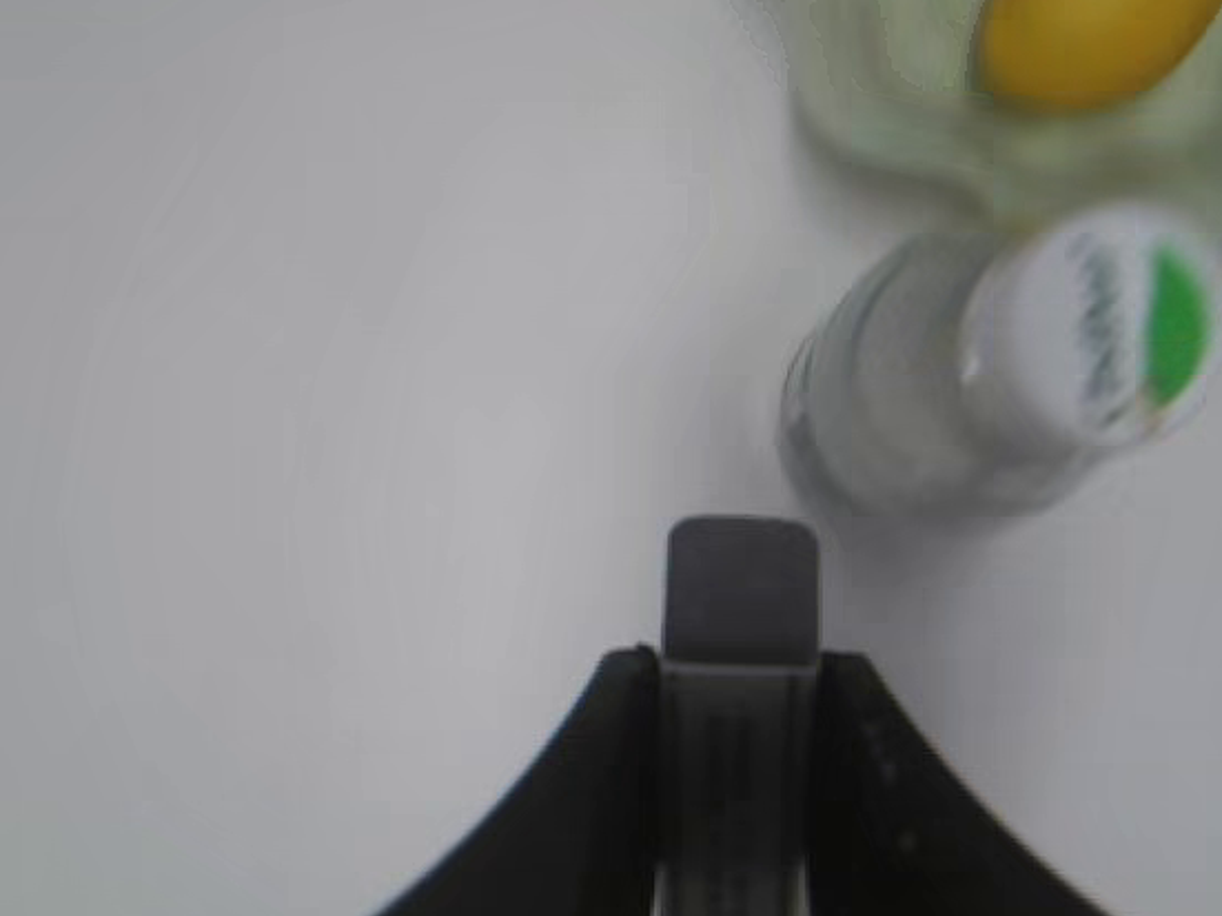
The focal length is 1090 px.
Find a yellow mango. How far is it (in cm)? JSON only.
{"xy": [1087, 27], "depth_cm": 27.4}
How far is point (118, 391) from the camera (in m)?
0.304
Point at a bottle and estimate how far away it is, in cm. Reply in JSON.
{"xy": [988, 364], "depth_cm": 16.2}
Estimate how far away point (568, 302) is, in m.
0.306
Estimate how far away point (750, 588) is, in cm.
11.4
